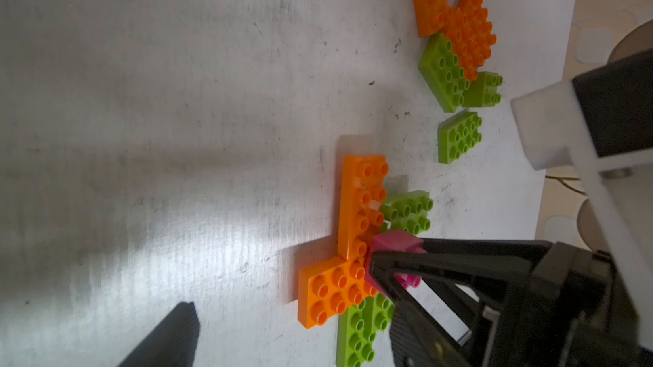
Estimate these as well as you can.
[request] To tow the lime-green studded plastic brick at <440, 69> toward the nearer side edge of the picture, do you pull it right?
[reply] Yes
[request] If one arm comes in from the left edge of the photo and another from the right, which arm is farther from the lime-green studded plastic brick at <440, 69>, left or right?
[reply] Left
